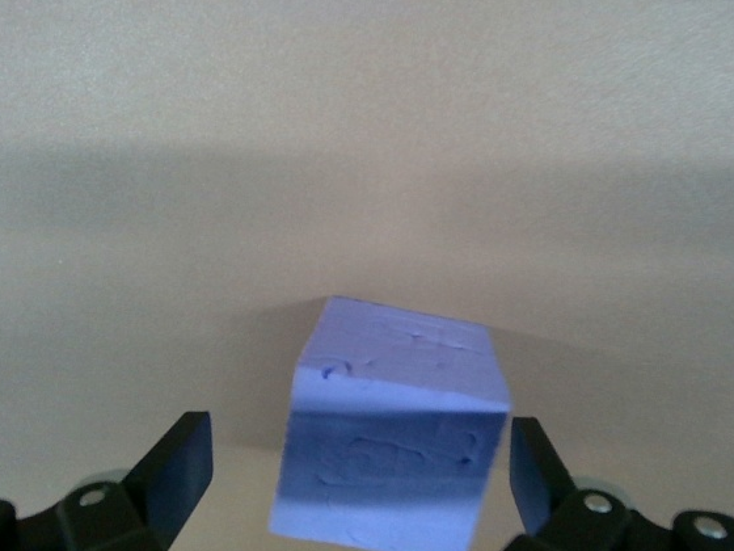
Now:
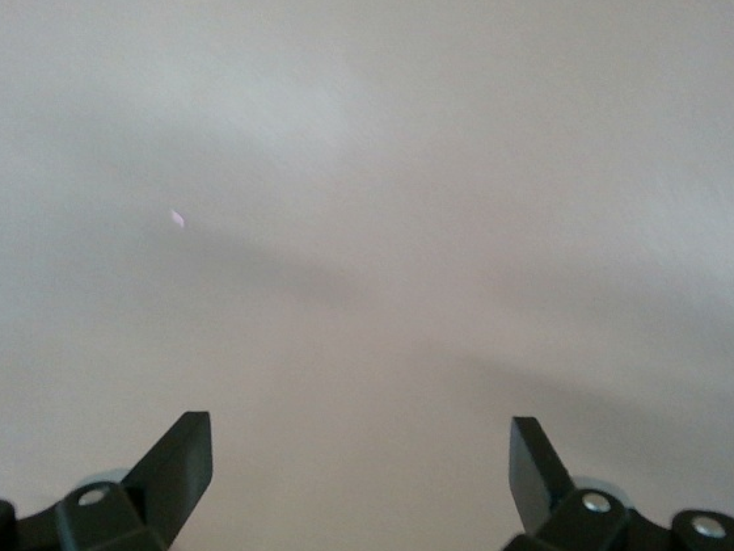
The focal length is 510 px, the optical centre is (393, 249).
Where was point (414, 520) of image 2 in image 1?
[12, 395]
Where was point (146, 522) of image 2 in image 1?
on the gripper
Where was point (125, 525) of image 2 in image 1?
on the gripper
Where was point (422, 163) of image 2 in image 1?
out of view
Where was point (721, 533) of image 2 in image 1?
on the gripper
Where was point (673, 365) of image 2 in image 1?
out of view
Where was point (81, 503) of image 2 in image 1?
on the gripper
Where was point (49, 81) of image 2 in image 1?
out of view
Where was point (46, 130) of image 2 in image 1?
out of view
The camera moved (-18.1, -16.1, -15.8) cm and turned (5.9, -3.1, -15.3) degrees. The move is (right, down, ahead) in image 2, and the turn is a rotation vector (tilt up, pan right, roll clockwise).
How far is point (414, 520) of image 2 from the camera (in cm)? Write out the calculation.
In image 1: (12, 395)
Lens distortion: small
Without the rotation = (12, 395) rotated by (-5.9, 3.1, 15.3) degrees = (14, 344)
Parallax in x = 14 − 414 = -400 px
Pixels from centre = 14 − 393 = -379 px
Depth = (focal length × move right − pixels from centre × move ahead) / parallax = (510 × (-18.1) − (-379) × (-15.8)) / (-400) = (-9231 − 5988.2) / (-400) = -15219.2 / (-400) = 38.0 cm
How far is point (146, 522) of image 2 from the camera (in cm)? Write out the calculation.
In image 1: it moves with the camera, so can't triangulate
Estimated depth ≈ 11.2 cm
